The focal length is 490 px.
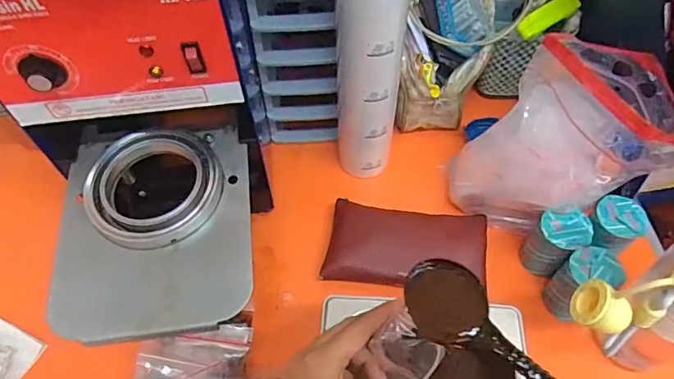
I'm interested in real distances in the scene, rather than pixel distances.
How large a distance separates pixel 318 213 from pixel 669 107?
38.6 centimetres

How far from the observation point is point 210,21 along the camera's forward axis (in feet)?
1.197

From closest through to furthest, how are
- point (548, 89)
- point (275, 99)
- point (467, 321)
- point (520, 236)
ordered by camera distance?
point (467, 321) < point (548, 89) < point (520, 236) < point (275, 99)

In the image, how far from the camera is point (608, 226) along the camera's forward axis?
501 mm

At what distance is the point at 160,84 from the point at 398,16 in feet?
0.707

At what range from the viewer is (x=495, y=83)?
67.1 centimetres

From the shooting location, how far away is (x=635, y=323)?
1.310 ft

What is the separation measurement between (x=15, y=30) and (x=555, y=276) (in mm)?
544

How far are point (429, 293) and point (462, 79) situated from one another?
0.391 metres

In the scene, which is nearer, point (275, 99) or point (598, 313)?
point (598, 313)

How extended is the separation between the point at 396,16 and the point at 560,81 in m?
0.170

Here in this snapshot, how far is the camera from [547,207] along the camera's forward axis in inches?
20.11

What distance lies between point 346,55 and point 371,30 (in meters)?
0.047

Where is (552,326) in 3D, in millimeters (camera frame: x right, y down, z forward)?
(235, 150, 538)

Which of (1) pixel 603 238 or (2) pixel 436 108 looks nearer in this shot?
(1) pixel 603 238

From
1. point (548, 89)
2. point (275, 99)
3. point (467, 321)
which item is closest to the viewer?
point (467, 321)

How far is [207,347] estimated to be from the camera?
49.8 cm

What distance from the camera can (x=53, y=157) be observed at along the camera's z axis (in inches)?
19.00

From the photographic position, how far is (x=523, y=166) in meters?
0.513

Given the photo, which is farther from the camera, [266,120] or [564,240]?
[266,120]

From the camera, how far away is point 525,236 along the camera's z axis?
0.574m

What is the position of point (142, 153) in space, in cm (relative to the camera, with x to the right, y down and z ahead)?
(-18.7, -3.4, 47.4)

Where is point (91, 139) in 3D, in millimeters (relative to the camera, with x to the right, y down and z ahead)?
(-252, -51, 507)
